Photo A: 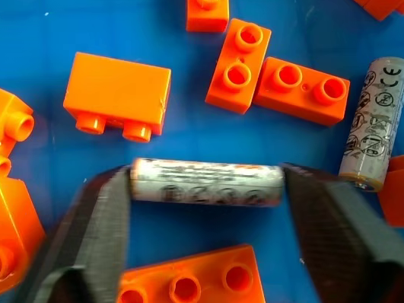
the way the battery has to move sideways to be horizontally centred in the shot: left.
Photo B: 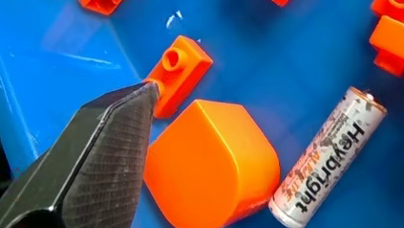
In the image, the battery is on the right.
